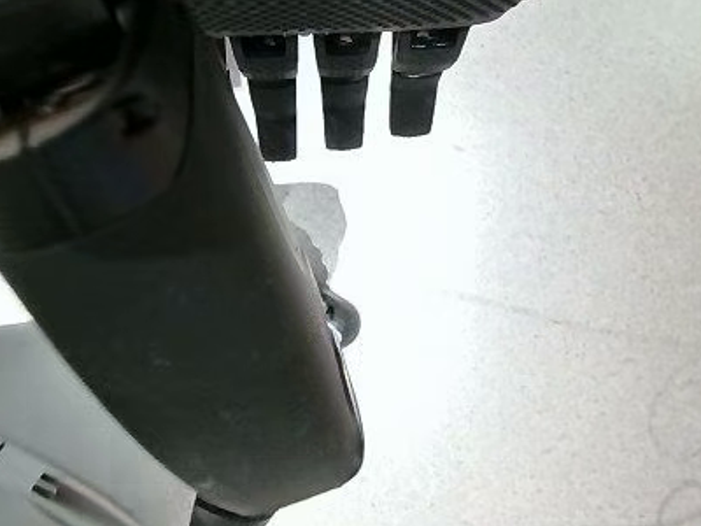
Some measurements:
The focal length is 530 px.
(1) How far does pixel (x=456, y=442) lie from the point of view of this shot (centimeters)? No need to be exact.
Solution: 65 cm
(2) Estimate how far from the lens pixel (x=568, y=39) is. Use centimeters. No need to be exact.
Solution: 64 cm
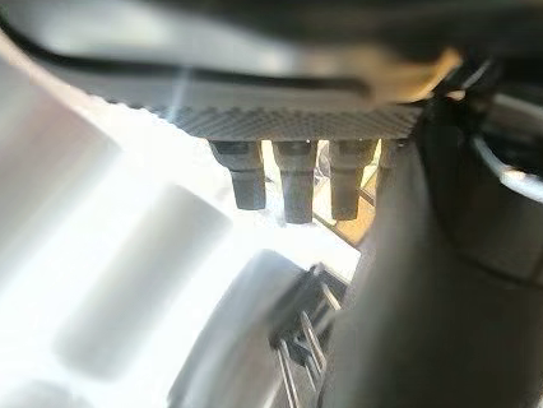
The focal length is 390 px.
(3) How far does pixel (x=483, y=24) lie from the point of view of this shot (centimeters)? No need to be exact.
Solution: 5 cm
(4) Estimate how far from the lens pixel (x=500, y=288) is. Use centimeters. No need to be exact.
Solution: 5 cm
